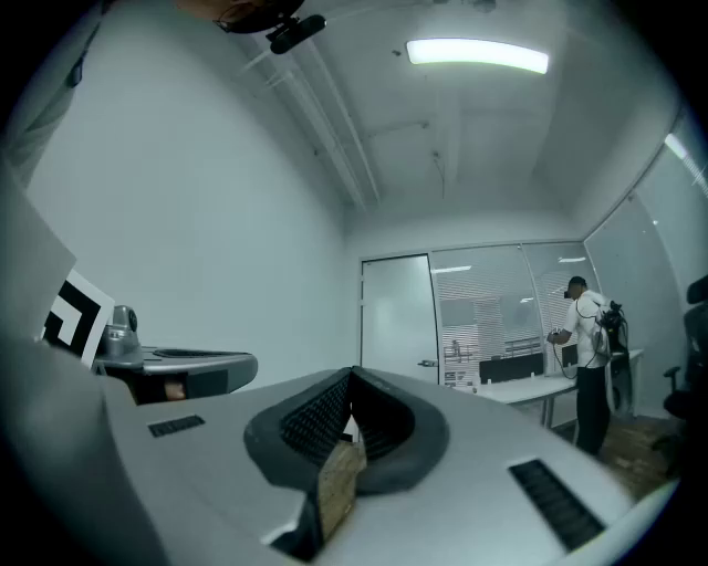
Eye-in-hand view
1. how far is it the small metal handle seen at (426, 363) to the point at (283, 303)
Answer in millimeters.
1557mm.
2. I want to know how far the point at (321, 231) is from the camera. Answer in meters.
1.859m.
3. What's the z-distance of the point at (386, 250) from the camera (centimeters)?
218.6cm.
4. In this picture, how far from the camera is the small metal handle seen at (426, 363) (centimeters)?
163.2cm.
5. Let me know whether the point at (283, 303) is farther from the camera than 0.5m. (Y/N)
Y.
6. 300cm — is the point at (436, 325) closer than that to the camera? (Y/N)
Y.
